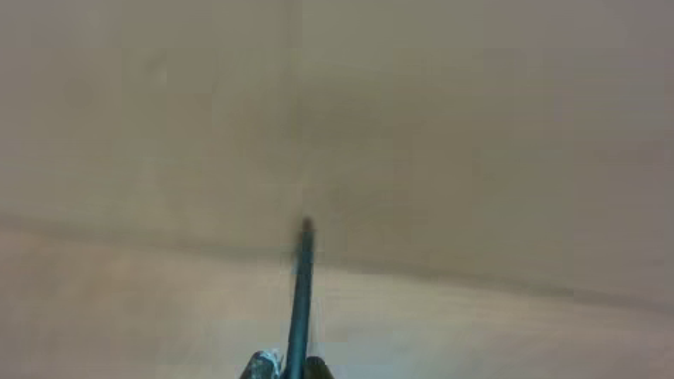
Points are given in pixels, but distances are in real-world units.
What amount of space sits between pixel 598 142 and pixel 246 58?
24.7 cm

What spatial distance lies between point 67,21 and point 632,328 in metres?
0.547

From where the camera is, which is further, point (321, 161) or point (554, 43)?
point (321, 161)

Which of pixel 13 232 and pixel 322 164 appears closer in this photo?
pixel 322 164

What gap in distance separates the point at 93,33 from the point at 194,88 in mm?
74

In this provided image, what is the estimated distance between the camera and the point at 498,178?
0.369 meters

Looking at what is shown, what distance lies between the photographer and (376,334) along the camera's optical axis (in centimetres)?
44.0

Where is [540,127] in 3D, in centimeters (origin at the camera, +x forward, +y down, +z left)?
(32.8, -4.2, -13.8)

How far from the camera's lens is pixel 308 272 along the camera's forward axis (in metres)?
0.472

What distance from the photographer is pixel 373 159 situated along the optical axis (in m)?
0.366

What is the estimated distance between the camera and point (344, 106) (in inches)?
12.97

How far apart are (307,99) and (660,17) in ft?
0.678

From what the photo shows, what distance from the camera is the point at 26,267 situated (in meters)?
0.466

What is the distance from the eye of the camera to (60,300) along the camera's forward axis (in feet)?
1.458

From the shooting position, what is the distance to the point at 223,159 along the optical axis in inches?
15.07

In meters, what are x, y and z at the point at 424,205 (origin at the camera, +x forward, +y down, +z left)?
(0.402, 0.014, -0.074)

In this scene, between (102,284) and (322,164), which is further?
(102,284)

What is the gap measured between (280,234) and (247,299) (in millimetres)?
74

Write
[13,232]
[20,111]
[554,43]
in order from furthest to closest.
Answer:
1. [13,232]
2. [20,111]
3. [554,43]

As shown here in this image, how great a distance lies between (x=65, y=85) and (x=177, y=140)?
0.302 ft

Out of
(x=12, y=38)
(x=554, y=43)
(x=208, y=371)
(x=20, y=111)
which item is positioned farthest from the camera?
(x=208, y=371)

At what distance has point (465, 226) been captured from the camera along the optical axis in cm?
41.8

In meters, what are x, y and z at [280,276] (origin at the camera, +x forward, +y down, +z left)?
(0.474, 0.091, 0.060)
